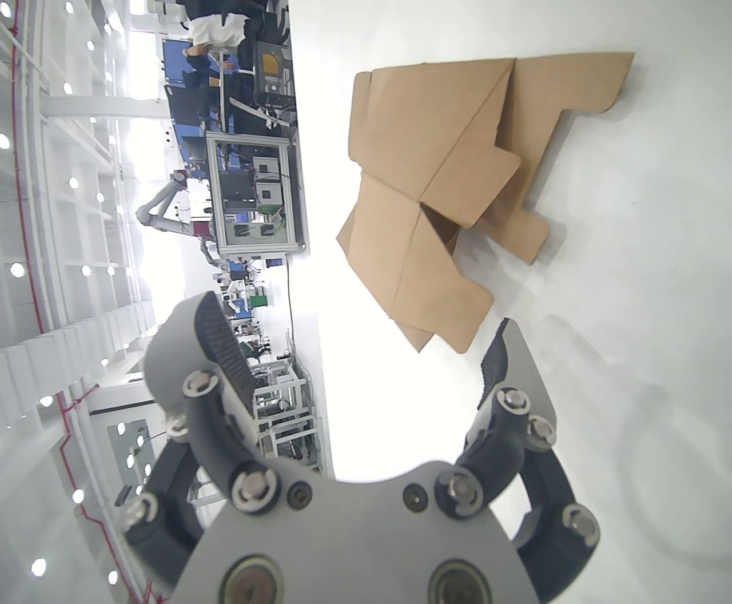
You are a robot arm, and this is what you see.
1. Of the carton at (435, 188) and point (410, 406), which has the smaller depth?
The carton at (435, 188)
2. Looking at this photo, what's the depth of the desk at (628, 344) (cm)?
10.5 cm
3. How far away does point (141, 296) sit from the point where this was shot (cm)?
628.1 cm
